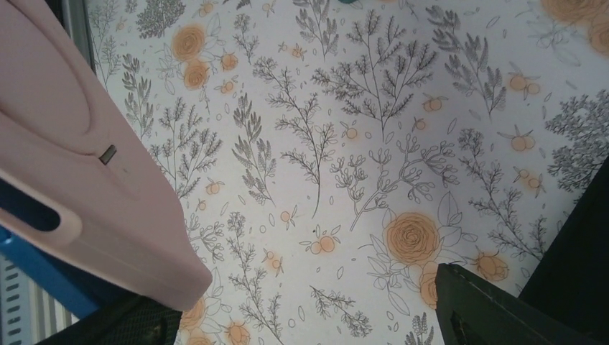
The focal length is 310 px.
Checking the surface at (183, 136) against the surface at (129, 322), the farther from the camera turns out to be the surface at (183, 136).
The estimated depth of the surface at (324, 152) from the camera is 263 mm.
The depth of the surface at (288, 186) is 266 mm.
